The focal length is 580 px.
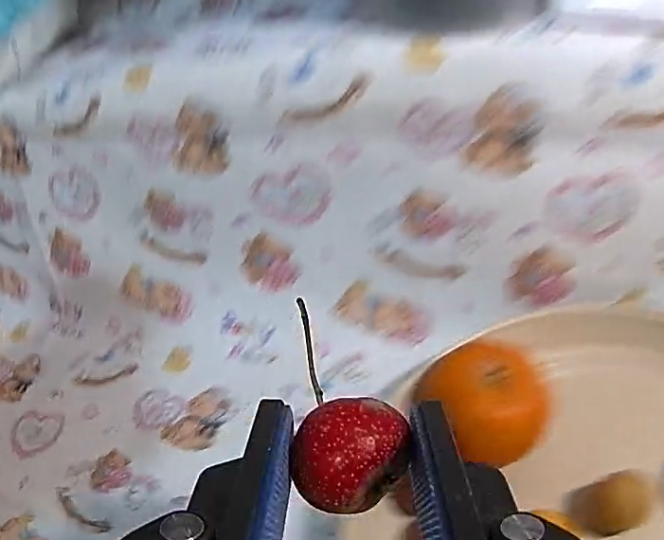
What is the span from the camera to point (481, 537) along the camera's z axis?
71 millimetres

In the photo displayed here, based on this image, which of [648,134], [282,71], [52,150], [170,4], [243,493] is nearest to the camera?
[243,493]

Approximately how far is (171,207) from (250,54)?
3.53 inches

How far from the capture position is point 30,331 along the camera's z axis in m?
0.347

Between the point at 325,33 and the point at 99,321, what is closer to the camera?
the point at 325,33

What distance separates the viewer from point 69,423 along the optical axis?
281mm

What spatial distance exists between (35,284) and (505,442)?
0.999ft

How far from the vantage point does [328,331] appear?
0.297 metres

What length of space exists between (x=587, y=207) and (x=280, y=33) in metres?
0.157

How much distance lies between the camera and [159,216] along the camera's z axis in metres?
0.291

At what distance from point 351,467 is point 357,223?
0.168 m

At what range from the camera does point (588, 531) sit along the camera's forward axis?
0.186 metres

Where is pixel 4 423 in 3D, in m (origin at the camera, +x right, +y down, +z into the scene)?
(-0.187, 0.087, 0.286)

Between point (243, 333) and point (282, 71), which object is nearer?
point (282, 71)

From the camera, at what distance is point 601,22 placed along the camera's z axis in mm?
196

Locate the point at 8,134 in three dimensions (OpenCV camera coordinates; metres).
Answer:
(-0.184, -0.077, 0.288)

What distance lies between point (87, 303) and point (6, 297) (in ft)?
0.272

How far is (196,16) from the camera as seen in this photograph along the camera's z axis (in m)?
0.312

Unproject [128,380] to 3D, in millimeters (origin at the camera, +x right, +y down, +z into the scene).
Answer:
(-111, 60, 300)

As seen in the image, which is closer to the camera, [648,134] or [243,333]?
[648,134]

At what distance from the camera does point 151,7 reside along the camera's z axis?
1.080 feet

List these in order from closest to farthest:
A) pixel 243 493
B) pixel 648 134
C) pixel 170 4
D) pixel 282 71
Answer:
pixel 243 493 < pixel 648 134 < pixel 282 71 < pixel 170 4

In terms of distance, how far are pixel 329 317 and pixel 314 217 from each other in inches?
2.26
